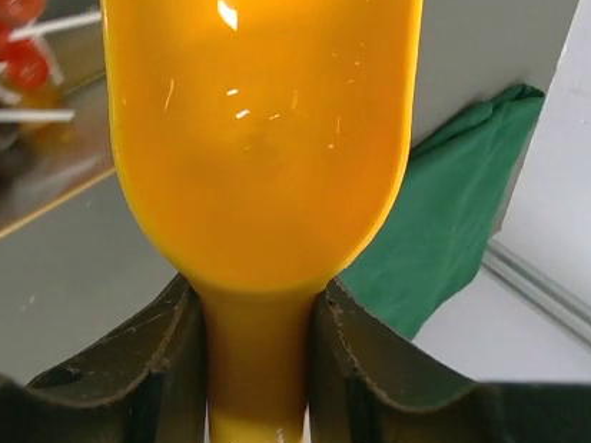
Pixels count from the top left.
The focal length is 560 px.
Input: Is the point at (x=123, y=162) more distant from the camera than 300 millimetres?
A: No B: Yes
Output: A
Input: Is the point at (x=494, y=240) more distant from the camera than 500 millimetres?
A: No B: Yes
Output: B
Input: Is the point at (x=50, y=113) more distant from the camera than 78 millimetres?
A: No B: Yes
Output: B
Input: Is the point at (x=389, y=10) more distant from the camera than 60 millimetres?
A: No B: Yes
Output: B
